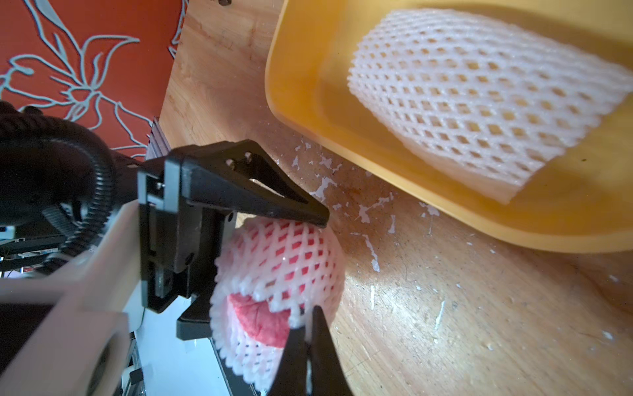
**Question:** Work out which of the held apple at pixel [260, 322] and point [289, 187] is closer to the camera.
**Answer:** the held apple at pixel [260, 322]

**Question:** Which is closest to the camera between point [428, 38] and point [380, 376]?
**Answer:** point [428, 38]

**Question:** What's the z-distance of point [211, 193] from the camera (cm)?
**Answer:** 11.9 centimetres

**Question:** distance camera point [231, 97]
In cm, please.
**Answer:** 36.6 centimetres

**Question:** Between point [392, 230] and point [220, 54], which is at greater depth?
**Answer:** point [220, 54]

